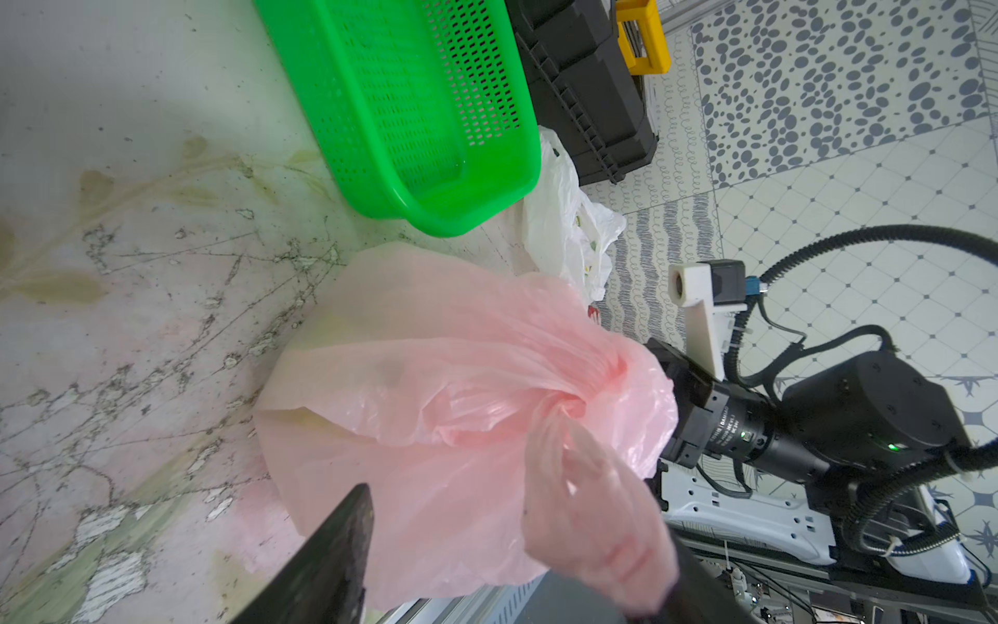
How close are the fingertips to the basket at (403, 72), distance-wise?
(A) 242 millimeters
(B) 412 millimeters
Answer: (B) 412 millimeters
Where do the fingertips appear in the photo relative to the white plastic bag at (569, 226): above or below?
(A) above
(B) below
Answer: (B) below
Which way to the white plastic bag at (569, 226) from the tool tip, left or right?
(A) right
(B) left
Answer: (A) right
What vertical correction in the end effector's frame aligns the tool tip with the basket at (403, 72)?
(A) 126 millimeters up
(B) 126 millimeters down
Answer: (A) 126 millimeters up
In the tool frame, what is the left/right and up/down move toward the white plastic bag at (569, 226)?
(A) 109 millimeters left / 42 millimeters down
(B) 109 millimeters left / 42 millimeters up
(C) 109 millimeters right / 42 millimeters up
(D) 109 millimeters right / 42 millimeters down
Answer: (D) 109 millimeters right / 42 millimeters down
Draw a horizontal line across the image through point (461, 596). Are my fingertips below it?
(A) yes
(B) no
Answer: (B) no
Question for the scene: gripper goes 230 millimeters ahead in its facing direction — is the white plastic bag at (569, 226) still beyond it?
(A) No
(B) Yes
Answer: (B) Yes
